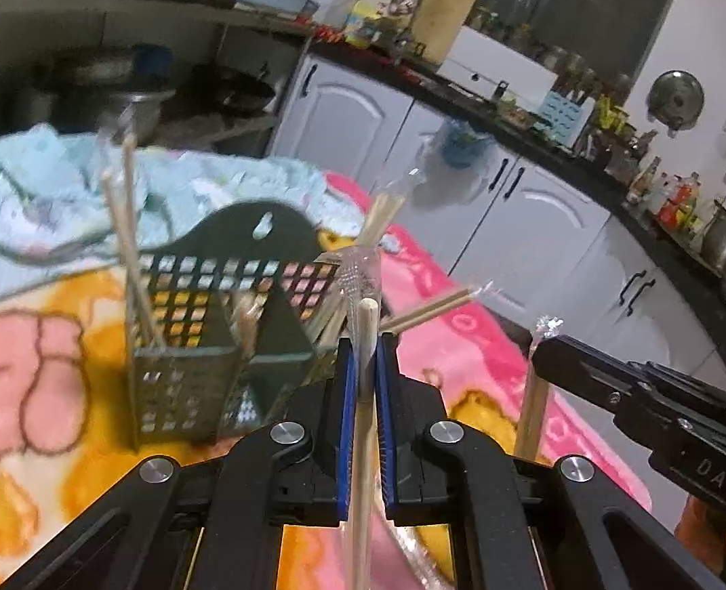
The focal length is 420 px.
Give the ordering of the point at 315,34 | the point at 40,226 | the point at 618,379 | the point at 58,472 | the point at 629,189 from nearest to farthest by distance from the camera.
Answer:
the point at 618,379
the point at 58,472
the point at 40,226
the point at 315,34
the point at 629,189

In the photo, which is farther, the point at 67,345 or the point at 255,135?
the point at 255,135

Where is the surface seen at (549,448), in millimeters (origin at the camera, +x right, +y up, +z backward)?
(211, -180, -422)

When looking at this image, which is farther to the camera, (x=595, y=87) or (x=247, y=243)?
(x=595, y=87)

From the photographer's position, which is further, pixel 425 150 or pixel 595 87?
pixel 595 87

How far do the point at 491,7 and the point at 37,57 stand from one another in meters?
1.89

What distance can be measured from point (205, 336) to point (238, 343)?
74 millimetres

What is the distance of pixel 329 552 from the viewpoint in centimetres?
25.0

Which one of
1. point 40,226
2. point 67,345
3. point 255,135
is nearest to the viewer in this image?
point 67,345

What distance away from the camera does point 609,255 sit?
1.22 meters

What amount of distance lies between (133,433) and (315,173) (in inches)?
21.50

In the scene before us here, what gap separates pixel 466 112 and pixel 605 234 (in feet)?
2.17

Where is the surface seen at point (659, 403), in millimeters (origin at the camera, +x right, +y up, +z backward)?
(105, -42, -119)

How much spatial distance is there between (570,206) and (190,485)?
1512mm

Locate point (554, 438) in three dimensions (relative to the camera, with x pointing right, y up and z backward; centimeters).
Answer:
(22.4, -17.4, -43.9)

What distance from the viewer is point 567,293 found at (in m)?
1.44

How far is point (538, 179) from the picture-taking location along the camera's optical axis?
1317mm

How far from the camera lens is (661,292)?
87.0 cm

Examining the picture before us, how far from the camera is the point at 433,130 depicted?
133.2cm

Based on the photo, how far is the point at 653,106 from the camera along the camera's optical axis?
1.47m

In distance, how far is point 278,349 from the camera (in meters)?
0.29

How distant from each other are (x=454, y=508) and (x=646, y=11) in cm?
232.4

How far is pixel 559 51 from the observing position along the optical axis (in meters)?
1.54
